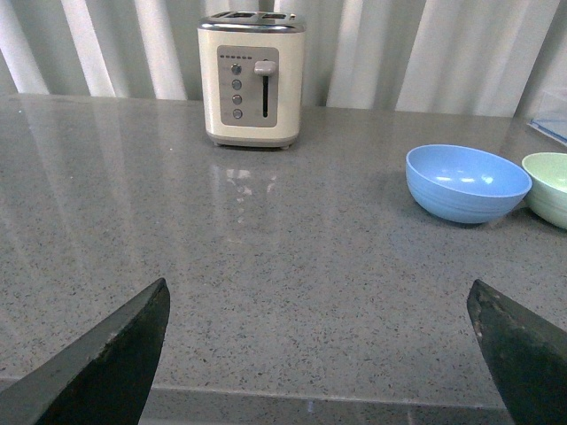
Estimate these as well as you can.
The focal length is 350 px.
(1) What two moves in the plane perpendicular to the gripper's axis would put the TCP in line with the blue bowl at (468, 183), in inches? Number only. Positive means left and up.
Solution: (-9.0, -4.6)
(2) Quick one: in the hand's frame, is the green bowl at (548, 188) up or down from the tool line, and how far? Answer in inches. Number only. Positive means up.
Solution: -3.6
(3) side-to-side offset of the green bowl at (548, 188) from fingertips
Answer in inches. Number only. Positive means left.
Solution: -11.0
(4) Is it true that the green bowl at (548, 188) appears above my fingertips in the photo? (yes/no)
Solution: yes
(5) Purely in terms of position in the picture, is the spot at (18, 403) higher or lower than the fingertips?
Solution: lower
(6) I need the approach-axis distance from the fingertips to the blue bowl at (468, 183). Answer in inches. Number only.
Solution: 13.2
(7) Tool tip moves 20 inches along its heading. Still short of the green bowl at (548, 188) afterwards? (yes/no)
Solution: no
